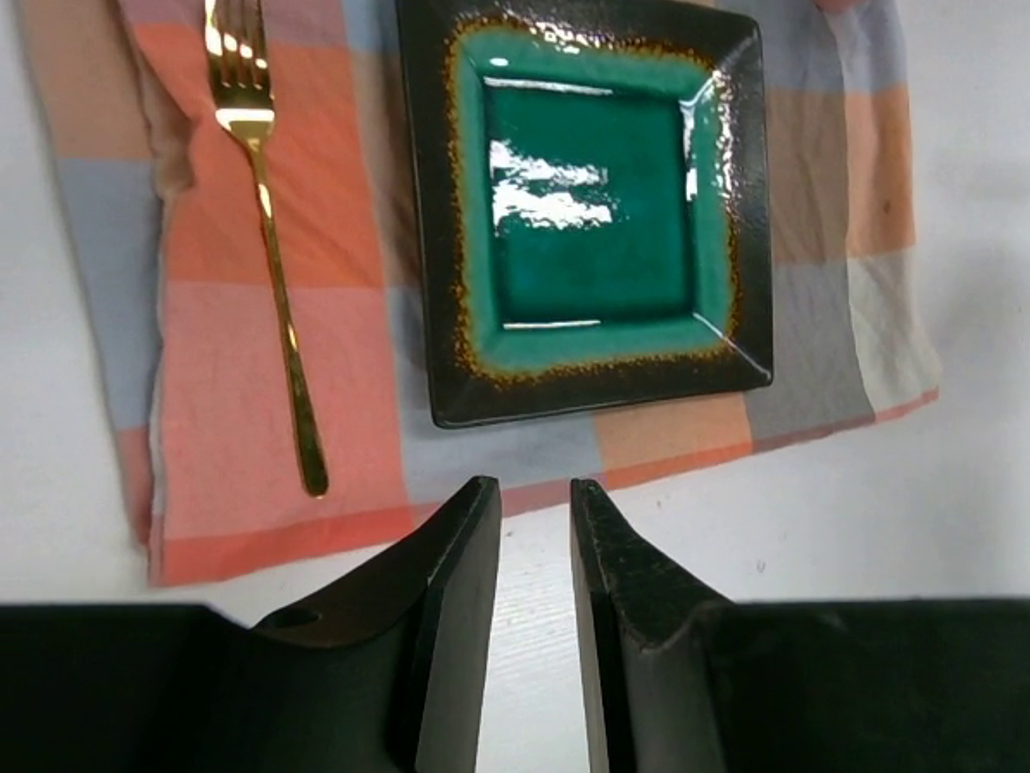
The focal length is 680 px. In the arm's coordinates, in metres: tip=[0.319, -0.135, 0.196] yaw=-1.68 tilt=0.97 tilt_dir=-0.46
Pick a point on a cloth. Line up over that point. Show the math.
Cloth: pixel (156, 178)
Going straight down, the gripper lands at: (374, 451)
Error right in the picture ≈ -0.086 m
Error up in the picture ≈ 0.111 m
Picture right, in the arm's axes = (cos(yaw), sin(yaw)) = (cos(-1.68), sin(-1.68)) = (-0.109, -0.994)
Picture up, in the arm's axes = (-sin(yaw), cos(yaw)) = (0.994, -0.109)
Move = error right * picture right + error up * picture up = -0.086 * (-0.109, -0.994) + 0.111 * (0.994, -0.109) = (0.120, 0.073) m
New position = tip + move = (0.319, -0.135) + (0.120, 0.073) = (0.439, -0.062) m
Distance to move = sqrt(0.120^2 + 0.073^2) = 0.140 m
Already lined up (within 0.02 m)? 0.140 >= 0.02, so no
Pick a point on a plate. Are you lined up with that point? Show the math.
Plate: pixel (589, 131)
Going straight down, the gripper lands at: (374, 451)
Error right in the picture ≈ 0.107 m
Error up in the picture ≈ 0.160 m
Picture right, in the arm's axes = (cos(yaw), sin(yaw)) = (cos(-1.68), sin(-1.68)) = (-0.109, -0.994)
Picture up, in the arm's axes = (-sin(yaw), cos(yaw)) = (0.994, -0.109)
Move = error right * picture right + error up * picture up = 0.107 * (-0.109, -0.994) + 0.160 * (0.994, -0.109) = (0.147, -0.124) m
New position = tip + move = (0.319, -0.135) + (0.147, -0.124) = (0.466, -0.259) m
Distance to move = sqrt(0.147^2 + (-0.124)^2) = 0.192 m
Lined up (within 0.02 m)? 0.192 >= 0.02, so no
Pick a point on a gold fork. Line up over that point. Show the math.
Gold fork: pixel (235, 49)
Going straight down, the gripper lands at: (374, 451)
Error right in the picture ≈ -0.057 m
Error up in the picture ≈ 0.163 m
Picture right, in the arm's axes = (cos(yaw), sin(yaw)) = (cos(-1.68), sin(-1.68)) = (-0.109, -0.994)
Picture up, in the arm's axes = (-sin(yaw), cos(yaw)) = (0.994, -0.109)
Move = error right * picture right + error up * picture up = -0.057 * (-0.109, -0.994) + 0.163 * (0.994, -0.109) = (0.168, 0.039) m
New position = tip + move = (0.319, -0.135) + (0.168, 0.039) = (0.487, -0.096) m
Distance to move = sqrt(0.168^2 + 0.039^2) = 0.172 m
Already lined up (within 0.02 m)? 0.172 >= 0.02, so no
